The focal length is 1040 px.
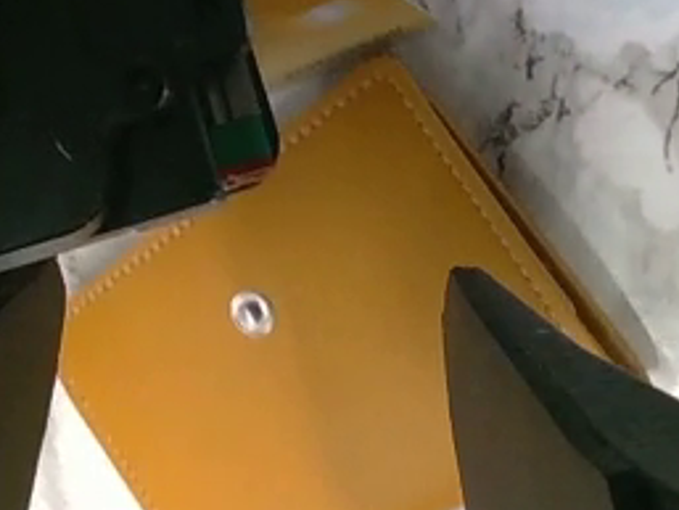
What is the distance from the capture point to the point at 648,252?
7.58 inches

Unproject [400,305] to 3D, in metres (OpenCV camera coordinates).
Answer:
(0.011, 0.009, 0.197)

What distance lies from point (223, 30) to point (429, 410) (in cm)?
12.4

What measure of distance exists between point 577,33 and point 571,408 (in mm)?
106

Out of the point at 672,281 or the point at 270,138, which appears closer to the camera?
the point at 270,138

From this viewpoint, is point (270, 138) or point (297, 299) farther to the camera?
point (297, 299)

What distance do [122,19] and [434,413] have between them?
12.9 centimetres

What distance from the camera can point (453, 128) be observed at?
192 millimetres

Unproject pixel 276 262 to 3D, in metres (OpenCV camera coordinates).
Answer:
(-0.012, 0.001, 0.201)

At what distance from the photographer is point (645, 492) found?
73 millimetres

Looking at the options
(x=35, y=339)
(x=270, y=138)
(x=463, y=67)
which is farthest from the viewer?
(x=463, y=67)

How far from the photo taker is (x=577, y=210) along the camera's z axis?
0.636ft

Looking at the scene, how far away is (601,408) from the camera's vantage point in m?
0.09

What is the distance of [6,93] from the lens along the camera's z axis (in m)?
0.08

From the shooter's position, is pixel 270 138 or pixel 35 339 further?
pixel 35 339

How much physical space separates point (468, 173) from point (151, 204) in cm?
10.4

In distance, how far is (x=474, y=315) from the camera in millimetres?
122

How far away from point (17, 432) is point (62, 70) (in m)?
0.06

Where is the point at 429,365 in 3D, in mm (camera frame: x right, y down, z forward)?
(17, 21, 199)

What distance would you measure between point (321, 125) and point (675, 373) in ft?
0.26

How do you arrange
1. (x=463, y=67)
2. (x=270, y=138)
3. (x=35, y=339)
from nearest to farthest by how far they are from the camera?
1. (x=270, y=138)
2. (x=35, y=339)
3. (x=463, y=67)

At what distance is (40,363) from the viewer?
13.4 centimetres

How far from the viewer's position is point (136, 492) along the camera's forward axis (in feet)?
0.75
